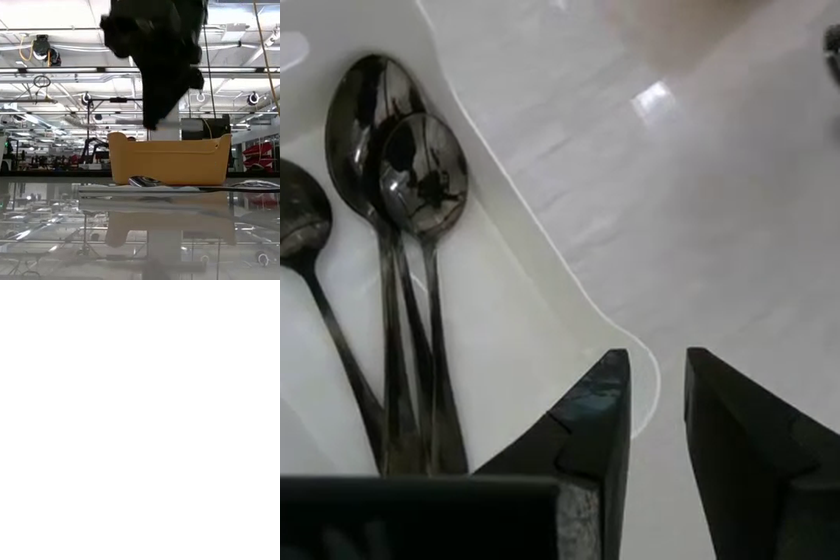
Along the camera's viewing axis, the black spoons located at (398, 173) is 22 cm out.
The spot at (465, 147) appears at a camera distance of 27 cm.
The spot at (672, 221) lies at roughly 29 cm from the camera.
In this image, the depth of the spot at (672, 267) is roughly 29 cm.
